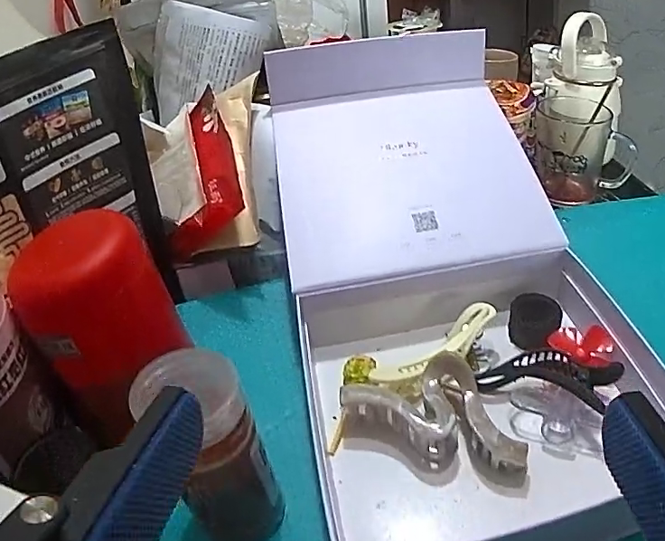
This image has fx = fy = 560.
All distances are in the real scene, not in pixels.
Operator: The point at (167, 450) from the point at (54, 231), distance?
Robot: 291 millimeters
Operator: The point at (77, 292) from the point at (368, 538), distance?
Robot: 221 millimeters
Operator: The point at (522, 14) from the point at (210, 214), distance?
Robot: 3115 millimeters
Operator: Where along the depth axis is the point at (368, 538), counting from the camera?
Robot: 300 millimeters
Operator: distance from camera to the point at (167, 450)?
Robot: 102 millimeters
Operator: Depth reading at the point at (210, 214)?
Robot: 457 millimeters
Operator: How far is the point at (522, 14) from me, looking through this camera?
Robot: 2915 millimeters
